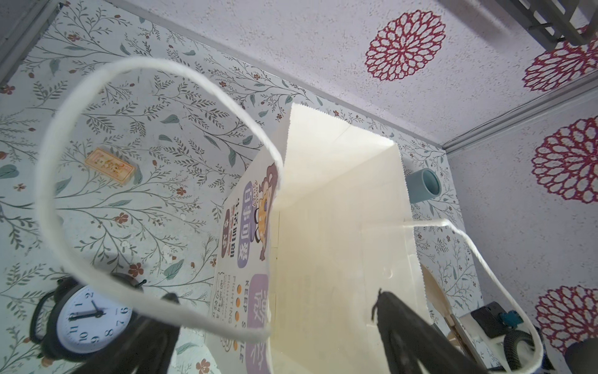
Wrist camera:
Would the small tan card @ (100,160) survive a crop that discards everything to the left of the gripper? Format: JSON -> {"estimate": "no"}
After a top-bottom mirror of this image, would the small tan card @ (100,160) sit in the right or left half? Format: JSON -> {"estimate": "left"}
